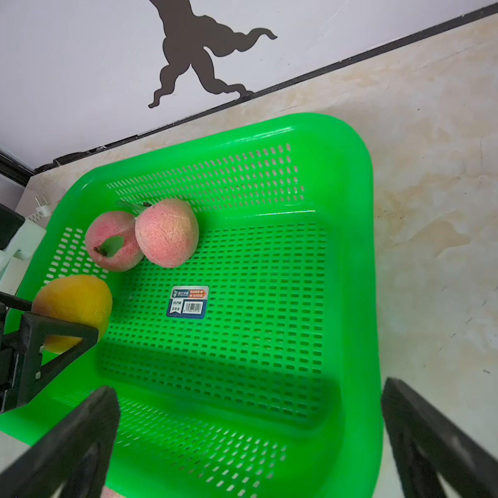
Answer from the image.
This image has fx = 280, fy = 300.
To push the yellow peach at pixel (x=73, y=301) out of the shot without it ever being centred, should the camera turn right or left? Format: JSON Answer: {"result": "right"}
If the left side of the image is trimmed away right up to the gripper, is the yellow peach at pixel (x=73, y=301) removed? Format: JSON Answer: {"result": "yes"}
